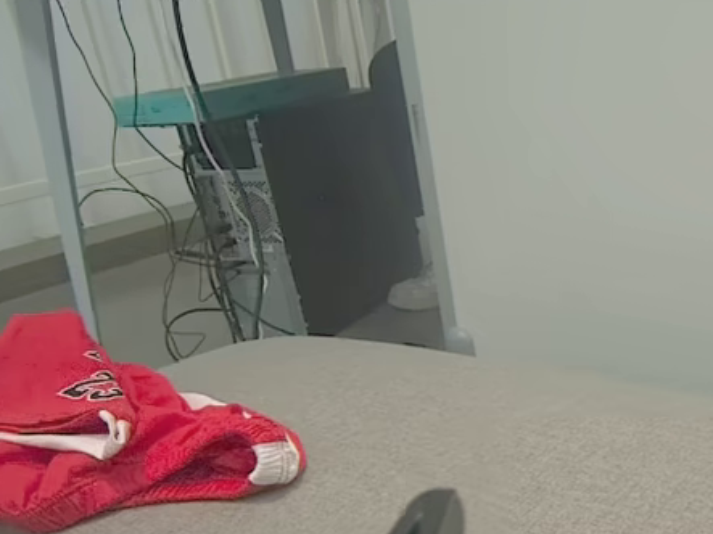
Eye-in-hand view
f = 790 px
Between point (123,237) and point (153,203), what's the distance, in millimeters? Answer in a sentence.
In the real scene, point (123,237) and point (153,203) are separated by 162mm, point to point.
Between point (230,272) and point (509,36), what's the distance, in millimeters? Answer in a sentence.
In the real scene, point (230,272) and point (509,36) are separated by 1090mm, point to point.
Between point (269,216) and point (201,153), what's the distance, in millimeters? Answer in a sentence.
In the real scene, point (269,216) and point (201,153) are separated by 164mm, point to point.
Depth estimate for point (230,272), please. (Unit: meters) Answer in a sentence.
Point (230,272) has a depth from the camera of 1.840m.
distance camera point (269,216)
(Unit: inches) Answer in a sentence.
Point (269,216) appears at a camera distance of 69.0in.
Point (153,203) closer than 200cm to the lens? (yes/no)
No
